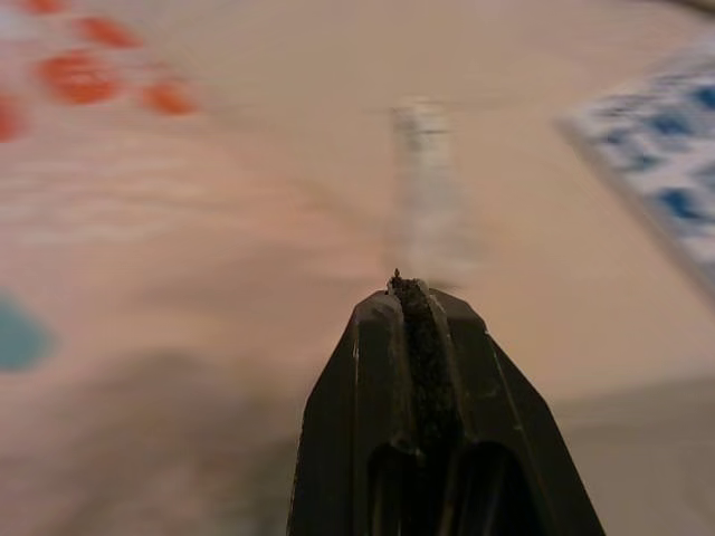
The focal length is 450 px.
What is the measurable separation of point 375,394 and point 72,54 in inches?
10.75

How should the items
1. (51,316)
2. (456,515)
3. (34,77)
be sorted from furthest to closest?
(34,77) > (51,316) > (456,515)

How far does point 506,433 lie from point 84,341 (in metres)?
0.171

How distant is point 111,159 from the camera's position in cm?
20.6

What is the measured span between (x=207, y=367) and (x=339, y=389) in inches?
5.92

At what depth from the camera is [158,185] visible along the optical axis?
0.206 meters

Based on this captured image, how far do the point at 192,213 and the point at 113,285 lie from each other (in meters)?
0.046

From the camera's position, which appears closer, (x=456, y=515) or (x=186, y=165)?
(x=456, y=515)

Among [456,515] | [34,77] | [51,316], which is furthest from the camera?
[34,77]

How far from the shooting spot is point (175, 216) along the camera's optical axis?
20.3cm

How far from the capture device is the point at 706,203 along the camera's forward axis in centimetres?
33.5

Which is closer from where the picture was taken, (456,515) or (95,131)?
(456,515)

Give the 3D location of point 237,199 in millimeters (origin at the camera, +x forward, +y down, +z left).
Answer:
(223, -31, 59)

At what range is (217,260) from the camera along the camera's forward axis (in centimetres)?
20.6

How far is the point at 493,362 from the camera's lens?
0.236 feet

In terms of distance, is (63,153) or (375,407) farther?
(63,153)

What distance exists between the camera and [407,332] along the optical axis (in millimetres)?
81

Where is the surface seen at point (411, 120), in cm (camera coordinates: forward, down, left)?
(40.1, -12.6, -4.8)

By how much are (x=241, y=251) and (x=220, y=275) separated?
0.049 ft

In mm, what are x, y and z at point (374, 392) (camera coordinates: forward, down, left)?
(67, 19, -3)

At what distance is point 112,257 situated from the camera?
18.7 centimetres

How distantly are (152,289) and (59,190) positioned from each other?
0.189 ft

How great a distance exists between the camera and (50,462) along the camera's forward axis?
178mm
